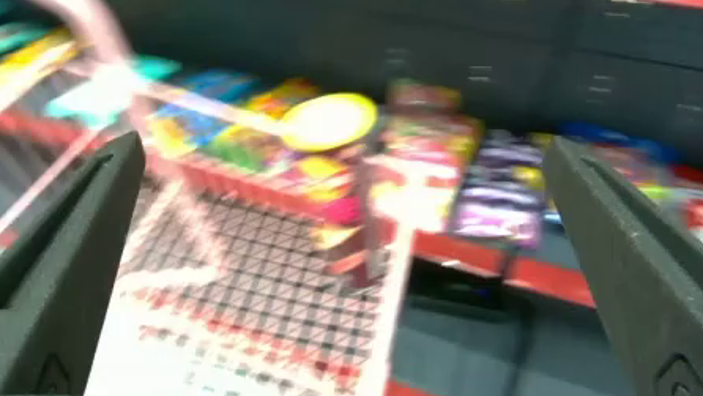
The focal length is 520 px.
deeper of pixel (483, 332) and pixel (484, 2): pixel (483, 332)
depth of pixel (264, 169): 31.3 inches
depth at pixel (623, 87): 32.7 inches
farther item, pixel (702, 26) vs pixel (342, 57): pixel (342, 57)
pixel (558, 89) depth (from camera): 33.9 inches
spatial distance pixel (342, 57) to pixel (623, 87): 18.1 inches
